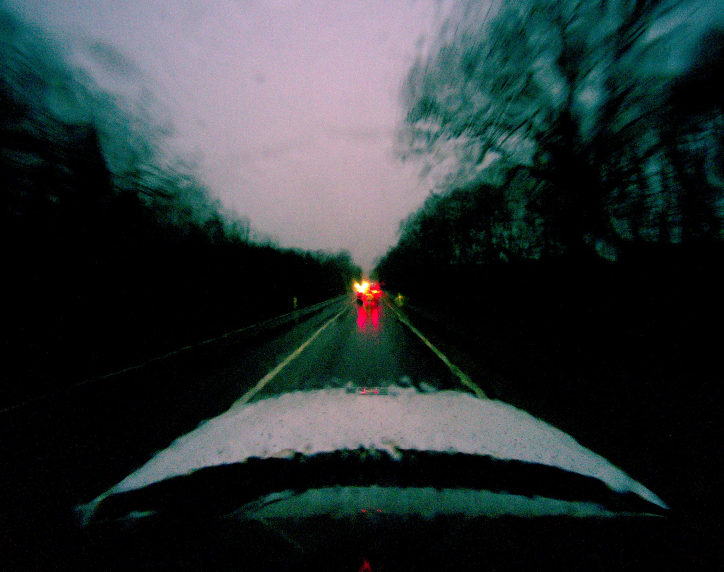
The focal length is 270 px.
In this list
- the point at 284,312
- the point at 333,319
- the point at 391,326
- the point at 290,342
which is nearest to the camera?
the point at 290,342

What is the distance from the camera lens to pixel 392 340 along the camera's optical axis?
759 centimetres

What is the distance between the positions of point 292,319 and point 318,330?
12.4m

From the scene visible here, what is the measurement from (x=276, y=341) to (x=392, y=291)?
46.1 ft

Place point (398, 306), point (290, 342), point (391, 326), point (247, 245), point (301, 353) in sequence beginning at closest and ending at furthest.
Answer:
1. point (301, 353)
2. point (290, 342)
3. point (391, 326)
4. point (398, 306)
5. point (247, 245)

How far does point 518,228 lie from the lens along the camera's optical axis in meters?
17.5

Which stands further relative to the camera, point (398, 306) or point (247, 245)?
point (247, 245)

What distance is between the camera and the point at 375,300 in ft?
74.9

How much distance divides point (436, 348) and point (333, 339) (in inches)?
119

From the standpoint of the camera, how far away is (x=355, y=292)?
22801mm

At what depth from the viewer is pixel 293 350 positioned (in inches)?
253

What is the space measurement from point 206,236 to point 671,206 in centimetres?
3092

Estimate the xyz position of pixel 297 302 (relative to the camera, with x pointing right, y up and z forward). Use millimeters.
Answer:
(-5448, -1388, 21242)

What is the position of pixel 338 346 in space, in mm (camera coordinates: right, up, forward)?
(-720, -1577, 6971)

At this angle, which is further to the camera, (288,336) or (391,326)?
(391,326)

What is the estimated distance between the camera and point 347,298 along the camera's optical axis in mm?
22876

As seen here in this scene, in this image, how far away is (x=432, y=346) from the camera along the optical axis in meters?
6.85

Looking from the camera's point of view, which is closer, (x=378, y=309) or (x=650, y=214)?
(x=650, y=214)

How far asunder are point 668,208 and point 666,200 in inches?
32.4

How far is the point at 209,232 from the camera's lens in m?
25.4

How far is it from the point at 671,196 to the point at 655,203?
29.3 inches

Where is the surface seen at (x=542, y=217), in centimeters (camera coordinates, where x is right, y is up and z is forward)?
(1091, 409, 1686)

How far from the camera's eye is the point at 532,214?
16654mm
